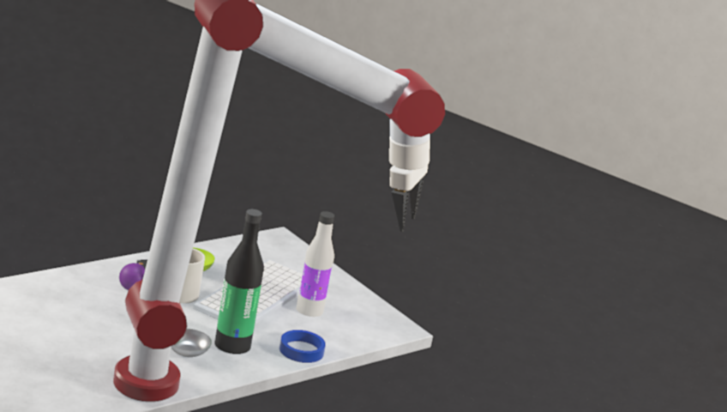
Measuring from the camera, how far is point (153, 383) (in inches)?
110.38

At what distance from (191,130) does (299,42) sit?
24.3cm

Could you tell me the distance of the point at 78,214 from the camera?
490.2cm

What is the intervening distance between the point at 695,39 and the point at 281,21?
3462 millimetres

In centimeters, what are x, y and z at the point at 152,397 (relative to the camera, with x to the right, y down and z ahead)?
(-39.6, 35.9, 279.9)

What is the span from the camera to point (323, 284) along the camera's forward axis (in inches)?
125.69

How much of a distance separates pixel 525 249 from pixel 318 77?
8.925ft

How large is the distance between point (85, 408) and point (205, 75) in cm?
66.5

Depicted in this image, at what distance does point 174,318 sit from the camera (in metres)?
2.752

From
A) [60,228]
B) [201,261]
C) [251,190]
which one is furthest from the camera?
[251,190]

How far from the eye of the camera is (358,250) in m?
5.029

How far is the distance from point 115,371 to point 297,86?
11.970 feet

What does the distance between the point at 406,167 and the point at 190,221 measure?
1.374 feet

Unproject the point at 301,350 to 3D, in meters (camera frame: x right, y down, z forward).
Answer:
(-0.126, 0.293, 3.032)

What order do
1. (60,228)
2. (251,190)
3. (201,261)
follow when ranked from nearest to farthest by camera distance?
(201,261) → (60,228) → (251,190)

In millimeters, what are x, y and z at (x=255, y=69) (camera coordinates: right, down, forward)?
(-466, -592, 6476)

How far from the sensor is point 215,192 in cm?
524.4

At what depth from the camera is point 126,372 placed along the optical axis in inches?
111.10

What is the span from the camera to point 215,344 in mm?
3034

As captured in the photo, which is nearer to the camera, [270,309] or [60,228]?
[270,309]

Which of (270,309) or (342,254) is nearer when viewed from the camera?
(270,309)

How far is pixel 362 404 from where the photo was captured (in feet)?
13.596
